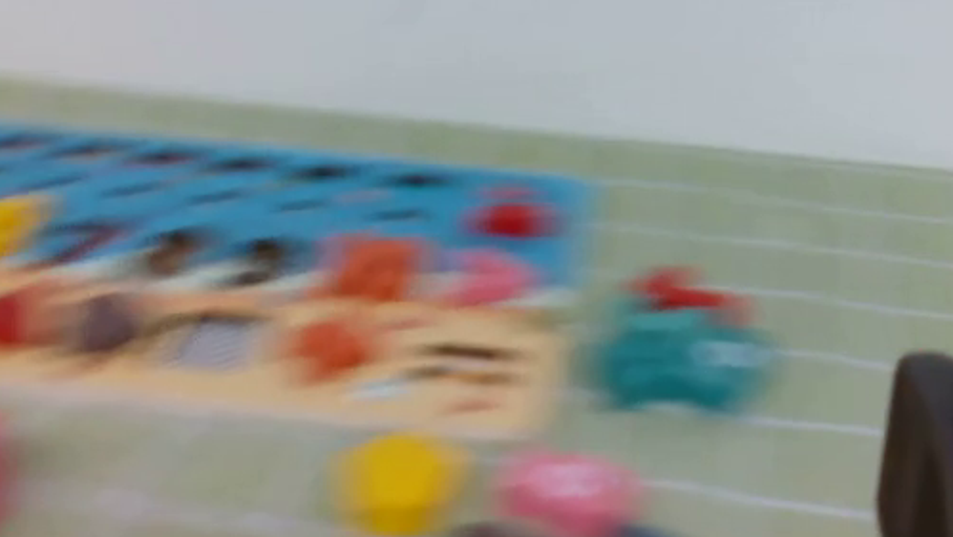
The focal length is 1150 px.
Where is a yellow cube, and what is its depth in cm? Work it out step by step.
Location: (400, 480)
Endpoints: (340, 485), (459, 485)
Size in the image = 459 - 340 = 119 px
Actual size ≈ 3.5 cm
Distance from the camera = focal length × actual size / size in the image = 1150 × 3.5 / 119 = 33.8 cm
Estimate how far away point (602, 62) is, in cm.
54.4
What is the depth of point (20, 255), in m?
0.449
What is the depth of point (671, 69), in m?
0.539
